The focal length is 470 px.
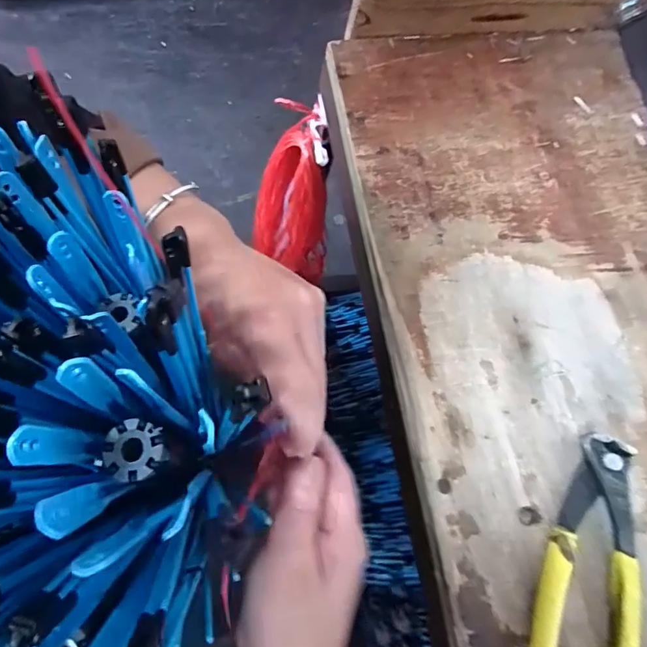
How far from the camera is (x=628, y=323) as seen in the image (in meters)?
0.372

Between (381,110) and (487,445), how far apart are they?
265 millimetres

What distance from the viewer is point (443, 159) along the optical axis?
15.10 inches

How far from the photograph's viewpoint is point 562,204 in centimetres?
39.0

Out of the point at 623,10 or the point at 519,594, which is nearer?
the point at 519,594

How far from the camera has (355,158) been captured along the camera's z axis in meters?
0.369

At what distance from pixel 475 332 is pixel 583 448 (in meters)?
0.090

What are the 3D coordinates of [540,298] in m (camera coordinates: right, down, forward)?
(0.149, -0.023, 0.363)

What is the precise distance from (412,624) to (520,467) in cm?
58.1

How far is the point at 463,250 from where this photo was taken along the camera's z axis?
1.195 feet

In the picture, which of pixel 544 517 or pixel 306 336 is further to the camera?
pixel 544 517

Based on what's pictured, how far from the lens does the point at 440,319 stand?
13.57 inches

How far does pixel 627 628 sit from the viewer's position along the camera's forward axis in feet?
1.000

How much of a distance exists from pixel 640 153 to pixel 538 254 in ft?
0.479

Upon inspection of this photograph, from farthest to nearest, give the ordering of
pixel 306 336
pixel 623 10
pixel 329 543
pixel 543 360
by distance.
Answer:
pixel 623 10
pixel 543 360
pixel 329 543
pixel 306 336

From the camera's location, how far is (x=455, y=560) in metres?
0.306

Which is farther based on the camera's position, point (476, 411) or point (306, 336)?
point (476, 411)

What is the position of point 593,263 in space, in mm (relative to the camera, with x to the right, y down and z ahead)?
(193, -49, 380)

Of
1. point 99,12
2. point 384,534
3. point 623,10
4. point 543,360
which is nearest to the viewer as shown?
point 543,360

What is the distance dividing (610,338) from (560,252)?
0.067 metres

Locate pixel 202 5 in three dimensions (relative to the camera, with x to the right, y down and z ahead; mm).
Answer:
(-428, -1123, 1465)

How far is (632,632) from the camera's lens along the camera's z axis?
11.96 inches

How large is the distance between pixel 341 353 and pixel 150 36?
1.282 meters
